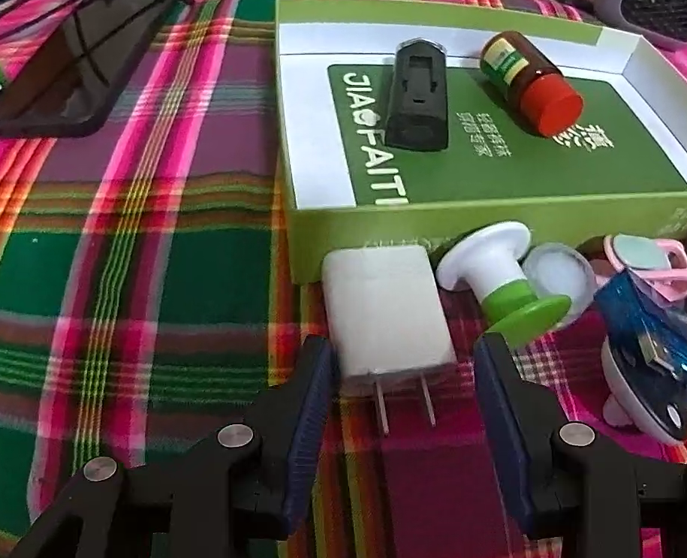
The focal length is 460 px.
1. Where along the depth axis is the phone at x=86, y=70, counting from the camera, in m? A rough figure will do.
Around 0.20 meters.
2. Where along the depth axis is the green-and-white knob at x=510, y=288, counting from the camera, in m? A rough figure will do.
Around 0.13 meters.
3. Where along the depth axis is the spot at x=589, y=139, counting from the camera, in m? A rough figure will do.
Around 0.21 meters.
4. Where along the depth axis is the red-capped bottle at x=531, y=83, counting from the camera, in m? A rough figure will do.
Around 0.19 meters.
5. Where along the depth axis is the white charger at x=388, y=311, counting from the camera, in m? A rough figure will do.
Around 0.13 meters.
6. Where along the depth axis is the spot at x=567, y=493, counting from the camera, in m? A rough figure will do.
Around 0.07 meters.
